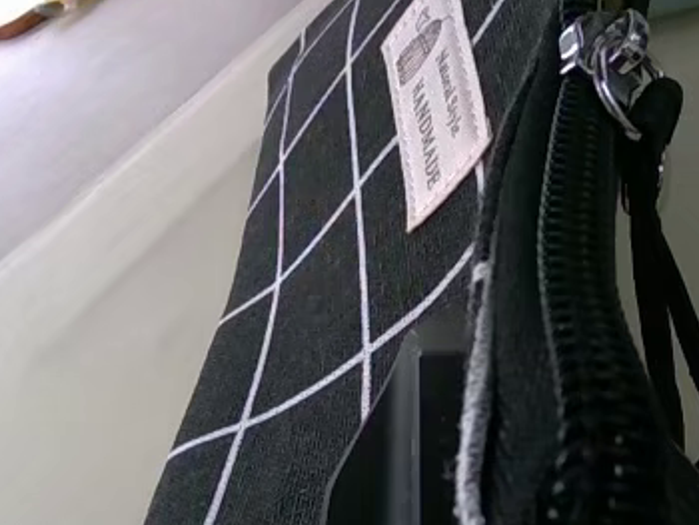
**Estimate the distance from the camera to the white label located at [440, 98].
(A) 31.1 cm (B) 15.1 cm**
(B)

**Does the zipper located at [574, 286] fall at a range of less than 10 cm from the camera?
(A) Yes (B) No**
(A)

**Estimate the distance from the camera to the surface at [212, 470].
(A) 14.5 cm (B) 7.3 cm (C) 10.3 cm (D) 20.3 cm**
(A)

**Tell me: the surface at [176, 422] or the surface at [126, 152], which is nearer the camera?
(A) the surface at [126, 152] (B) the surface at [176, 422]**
(B)

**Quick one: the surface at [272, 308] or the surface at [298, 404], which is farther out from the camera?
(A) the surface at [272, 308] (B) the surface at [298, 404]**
(A)

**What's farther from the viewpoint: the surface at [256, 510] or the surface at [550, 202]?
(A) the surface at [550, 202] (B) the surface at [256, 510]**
(B)

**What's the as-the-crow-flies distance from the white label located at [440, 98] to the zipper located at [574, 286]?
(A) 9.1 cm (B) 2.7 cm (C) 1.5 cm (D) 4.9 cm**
(A)

